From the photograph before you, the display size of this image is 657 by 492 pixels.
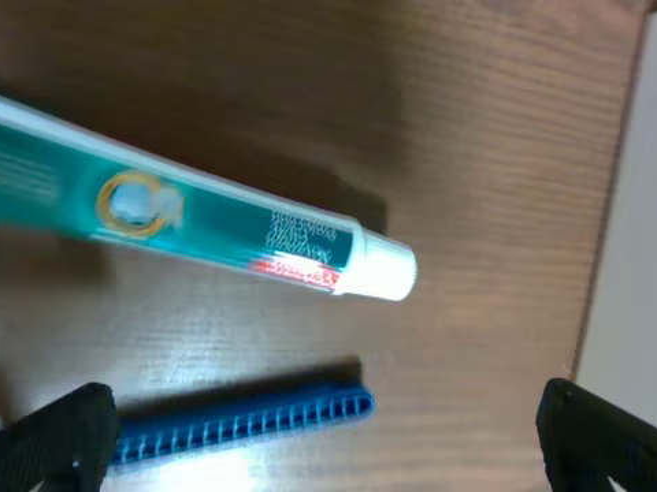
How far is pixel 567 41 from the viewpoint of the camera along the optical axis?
0.155 m

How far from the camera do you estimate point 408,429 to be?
17.0 cm

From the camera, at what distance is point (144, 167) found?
10.1 cm

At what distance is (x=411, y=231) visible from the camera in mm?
150

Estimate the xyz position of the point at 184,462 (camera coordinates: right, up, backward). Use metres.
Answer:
(-0.046, -0.069, -0.139)

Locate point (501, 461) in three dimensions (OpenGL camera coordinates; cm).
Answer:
(7.5, -9.3, -19.3)

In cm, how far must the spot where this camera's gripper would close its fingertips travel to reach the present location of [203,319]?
5.1

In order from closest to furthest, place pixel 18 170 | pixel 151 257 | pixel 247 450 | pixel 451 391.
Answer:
1. pixel 18 170
2. pixel 151 257
3. pixel 247 450
4. pixel 451 391

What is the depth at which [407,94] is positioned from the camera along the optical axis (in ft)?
0.453

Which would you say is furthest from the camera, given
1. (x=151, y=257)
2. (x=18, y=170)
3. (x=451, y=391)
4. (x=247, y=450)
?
(x=451, y=391)

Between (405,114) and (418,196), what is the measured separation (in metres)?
0.027

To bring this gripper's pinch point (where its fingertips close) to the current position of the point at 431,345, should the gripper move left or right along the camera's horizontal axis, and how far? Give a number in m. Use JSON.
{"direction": "right", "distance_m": 0.041}

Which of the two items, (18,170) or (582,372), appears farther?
(582,372)

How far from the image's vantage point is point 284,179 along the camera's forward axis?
0.130 m

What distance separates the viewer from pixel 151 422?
0.131m

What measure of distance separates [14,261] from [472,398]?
0.163 meters

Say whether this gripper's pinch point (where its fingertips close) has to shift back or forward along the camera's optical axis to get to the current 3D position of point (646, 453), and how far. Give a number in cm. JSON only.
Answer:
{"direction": "back", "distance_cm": 3.0}

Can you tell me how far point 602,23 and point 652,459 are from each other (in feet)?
0.504

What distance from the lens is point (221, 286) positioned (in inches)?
5.14

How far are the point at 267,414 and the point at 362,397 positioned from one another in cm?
3.3

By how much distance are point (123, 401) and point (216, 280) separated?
0.146ft

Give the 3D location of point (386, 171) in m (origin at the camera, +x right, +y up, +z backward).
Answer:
(0.018, 0.024, -0.141)

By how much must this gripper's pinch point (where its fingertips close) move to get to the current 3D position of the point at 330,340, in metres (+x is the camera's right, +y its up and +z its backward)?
(0.004, 0.002, -0.053)

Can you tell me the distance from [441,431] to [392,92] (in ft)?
0.424

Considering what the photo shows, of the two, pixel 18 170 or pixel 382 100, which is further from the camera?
pixel 382 100

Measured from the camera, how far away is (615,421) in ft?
0.240
